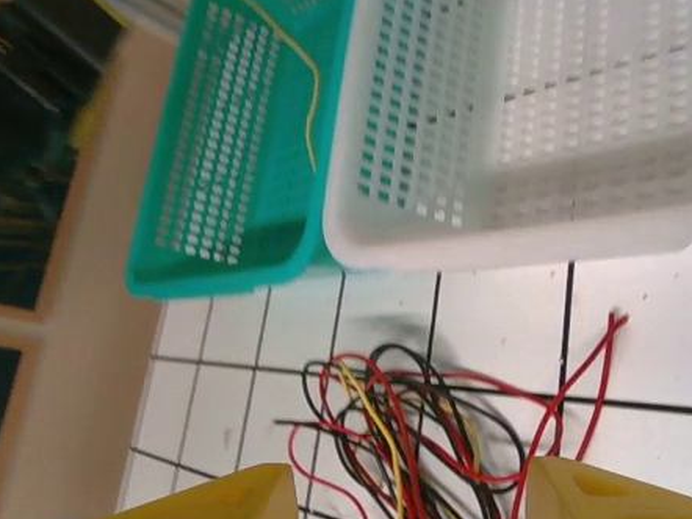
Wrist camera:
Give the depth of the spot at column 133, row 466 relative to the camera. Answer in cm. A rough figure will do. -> 67cm
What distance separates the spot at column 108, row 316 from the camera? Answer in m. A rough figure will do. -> 0.75m
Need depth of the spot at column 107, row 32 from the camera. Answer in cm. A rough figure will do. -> 36cm
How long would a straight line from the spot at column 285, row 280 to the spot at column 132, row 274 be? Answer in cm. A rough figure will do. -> 22cm
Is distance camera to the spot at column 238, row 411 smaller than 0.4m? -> Nope
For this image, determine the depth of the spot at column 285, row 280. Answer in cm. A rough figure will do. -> 38cm
